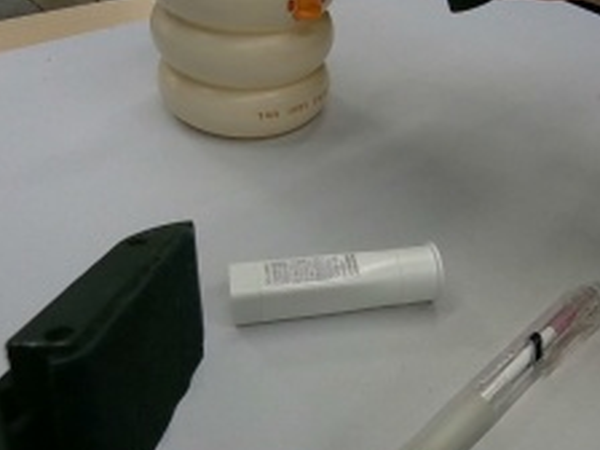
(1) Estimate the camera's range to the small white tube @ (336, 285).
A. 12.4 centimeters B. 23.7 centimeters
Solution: B. 23.7 centimeters
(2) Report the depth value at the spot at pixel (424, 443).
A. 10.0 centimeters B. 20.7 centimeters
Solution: B. 20.7 centimeters
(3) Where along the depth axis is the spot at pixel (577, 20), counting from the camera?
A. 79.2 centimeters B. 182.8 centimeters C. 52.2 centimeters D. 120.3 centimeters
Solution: C. 52.2 centimeters
